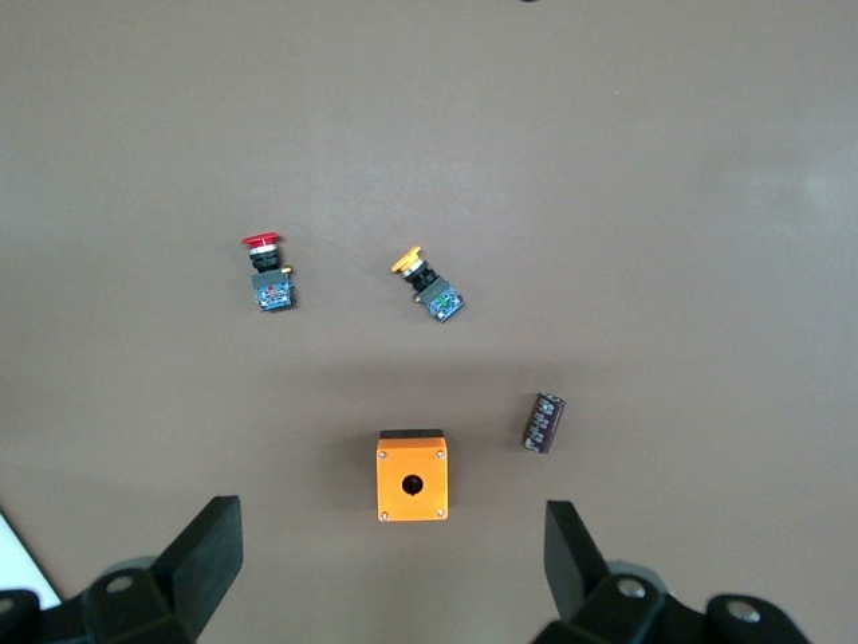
**How far apart are the fingertips and the orange box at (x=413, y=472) in centimeters? Roughly is fine.**
About 38 cm straight-line.

